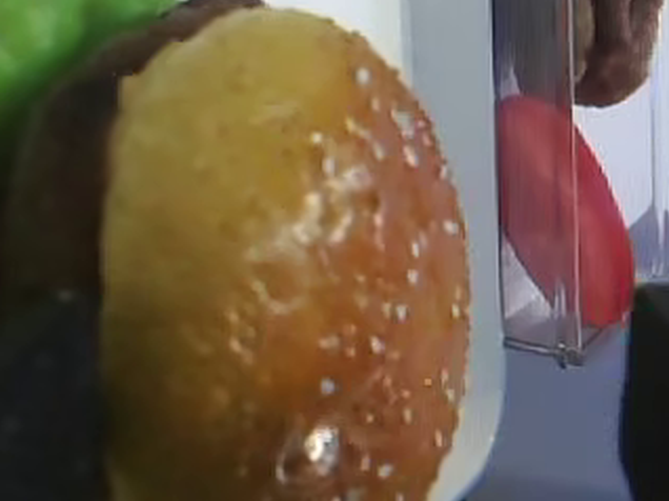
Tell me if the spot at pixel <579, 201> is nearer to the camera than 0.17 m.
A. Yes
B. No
B
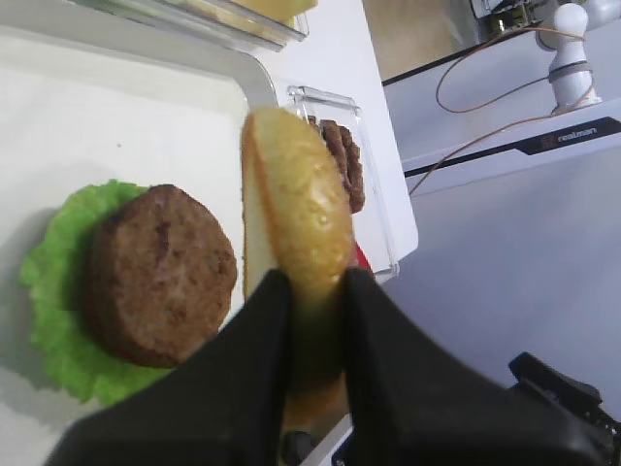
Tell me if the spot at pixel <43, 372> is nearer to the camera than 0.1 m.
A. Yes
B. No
B
